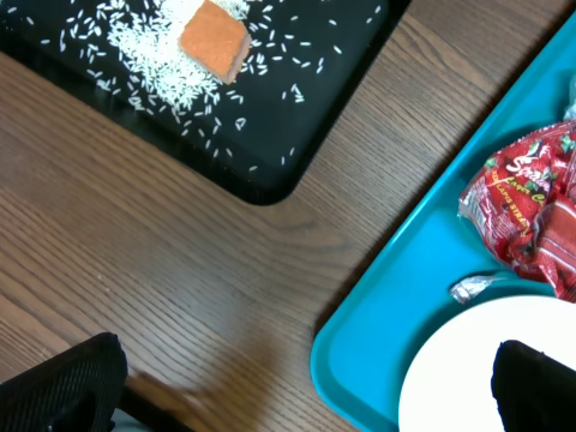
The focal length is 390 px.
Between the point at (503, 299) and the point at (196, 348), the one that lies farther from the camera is the point at (196, 348).
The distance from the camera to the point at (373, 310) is 11.8 inches.
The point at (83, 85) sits 11.6 inches from the camera.
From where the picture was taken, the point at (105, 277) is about 12.4 inches away.
